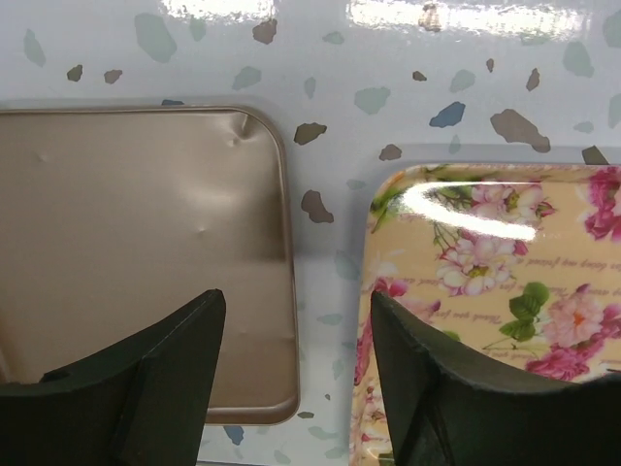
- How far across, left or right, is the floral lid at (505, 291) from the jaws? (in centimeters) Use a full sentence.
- Seen from the wrist camera, the floral lid at (505, 291) is offset from the fingertips by 11 centimeters to the right.
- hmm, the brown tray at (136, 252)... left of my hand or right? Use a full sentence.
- Relative to the gripper, the brown tray at (136, 252) is on the left.
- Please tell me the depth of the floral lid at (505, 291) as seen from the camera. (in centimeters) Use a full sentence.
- The floral lid at (505, 291) has a depth from the camera of 19 centimeters.
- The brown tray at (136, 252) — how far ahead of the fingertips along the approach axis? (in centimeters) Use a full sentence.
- Moving straight along its axis, the tool tip reaches the level of the brown tray at (136, 252) after 4 centimeters.
